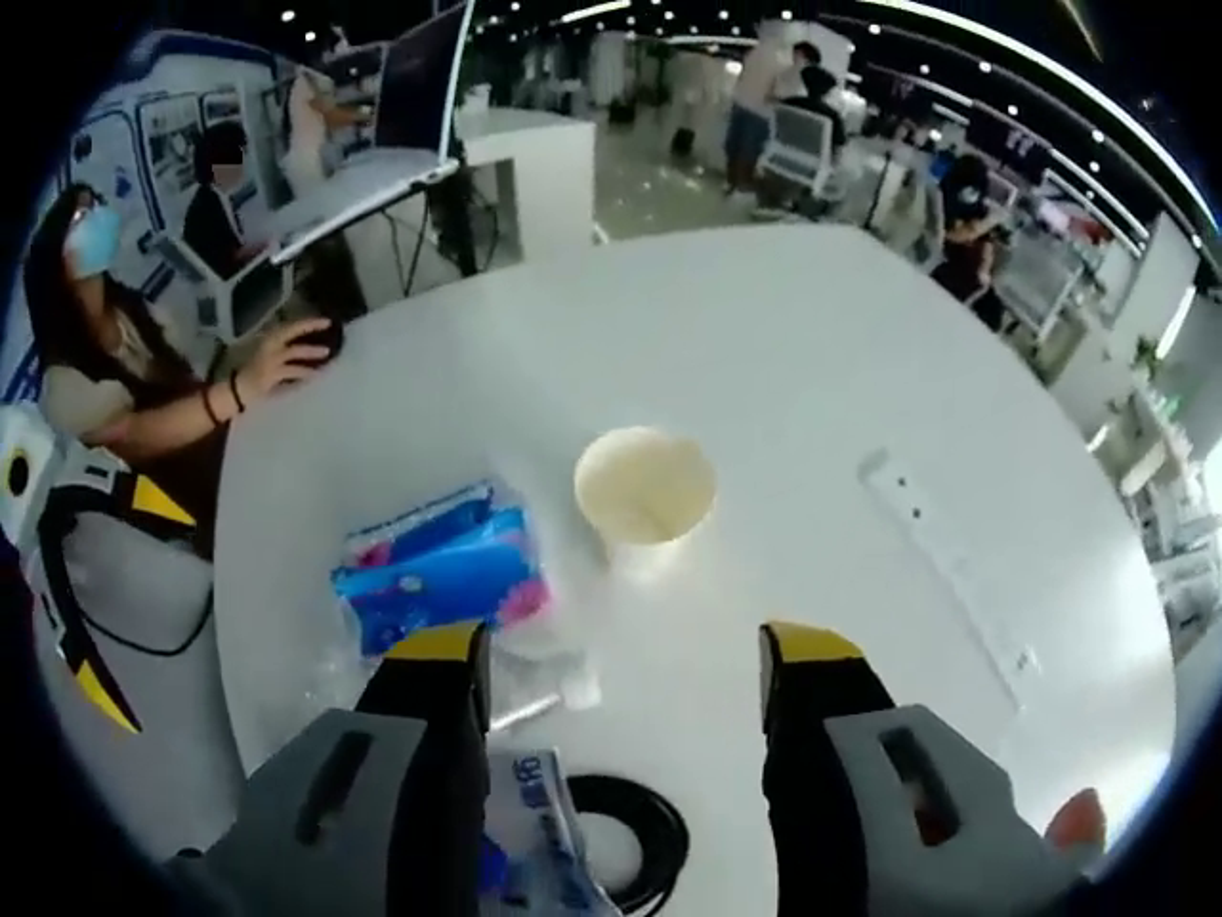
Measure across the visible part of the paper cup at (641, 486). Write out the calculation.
Real span ~ 7.1 cm
Endpoints: (575, 486), (715, 486)
Span in pixels = 715 - 575 = 140 px
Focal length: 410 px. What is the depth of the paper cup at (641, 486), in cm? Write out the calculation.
Distance from the camera = focal length * real span / span in pixels = 410 * 7.1 / 140 = 20.8 cm
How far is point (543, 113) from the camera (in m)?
1.685
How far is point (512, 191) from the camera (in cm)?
152.4
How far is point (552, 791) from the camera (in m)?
0.134
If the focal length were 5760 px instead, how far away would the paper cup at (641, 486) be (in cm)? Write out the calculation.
Distance from the camera = focal length * real span / span in pixels = 5760 * 7.1 / 140 = 292.1 cm
